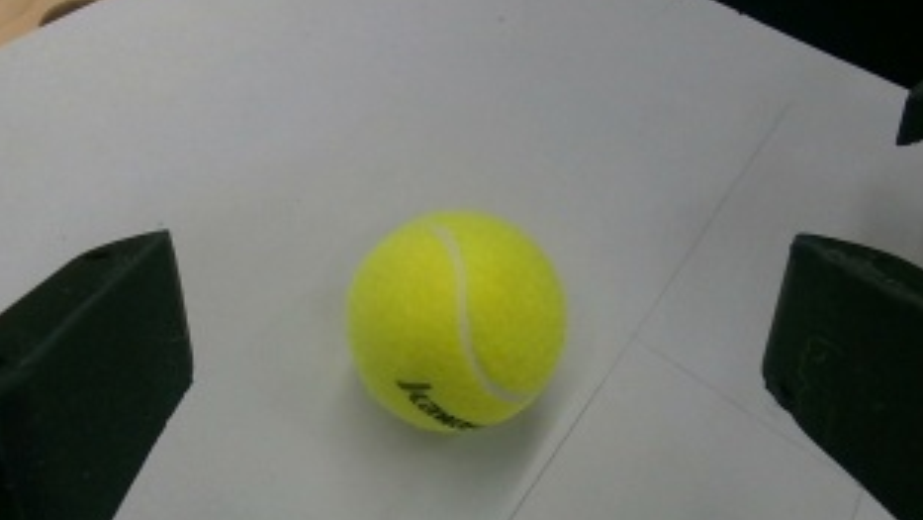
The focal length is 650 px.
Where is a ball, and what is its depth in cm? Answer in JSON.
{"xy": [455, 319], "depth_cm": 16.8}
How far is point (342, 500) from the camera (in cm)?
19.8
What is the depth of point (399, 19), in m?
0.335
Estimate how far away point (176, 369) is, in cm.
9.1
